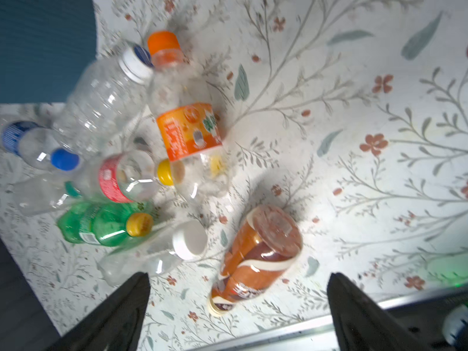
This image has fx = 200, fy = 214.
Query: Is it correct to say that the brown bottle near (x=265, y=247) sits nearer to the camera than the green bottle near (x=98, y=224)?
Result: yes
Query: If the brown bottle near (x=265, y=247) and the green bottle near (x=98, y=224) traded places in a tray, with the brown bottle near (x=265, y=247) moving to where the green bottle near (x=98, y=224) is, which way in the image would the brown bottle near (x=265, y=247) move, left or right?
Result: left
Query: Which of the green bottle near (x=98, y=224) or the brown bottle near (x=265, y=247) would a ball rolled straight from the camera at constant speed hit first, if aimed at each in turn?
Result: the brown bottle
